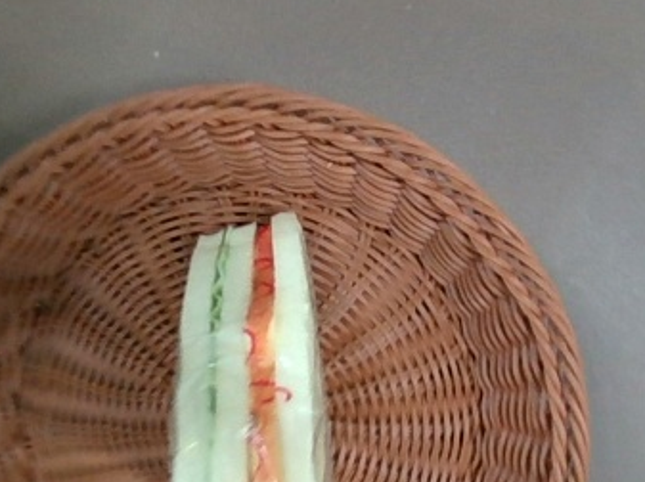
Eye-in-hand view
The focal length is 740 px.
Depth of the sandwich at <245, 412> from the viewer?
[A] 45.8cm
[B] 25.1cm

B

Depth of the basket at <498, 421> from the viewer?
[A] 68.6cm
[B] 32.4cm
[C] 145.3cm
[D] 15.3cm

B

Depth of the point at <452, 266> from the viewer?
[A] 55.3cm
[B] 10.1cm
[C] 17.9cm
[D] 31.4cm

D

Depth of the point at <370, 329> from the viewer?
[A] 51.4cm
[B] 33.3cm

B

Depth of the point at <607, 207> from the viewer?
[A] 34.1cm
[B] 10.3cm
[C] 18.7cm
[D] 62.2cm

A

